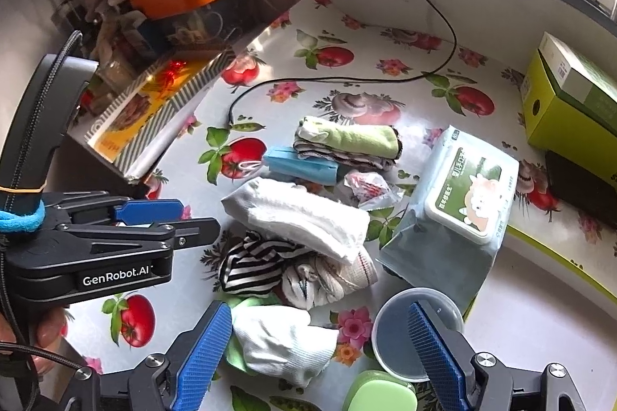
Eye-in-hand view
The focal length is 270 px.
Edge to edge, how wide is the white towel at (284, 210) in meters? Number only.
0.048
Checking: how far is the white towel at (284, 210) from the black-and-white striped cloth at (251, 268) in meters? Number only.
0.065
Depth reading at the white towel at (284, 210) in meters? Number only.
0.235
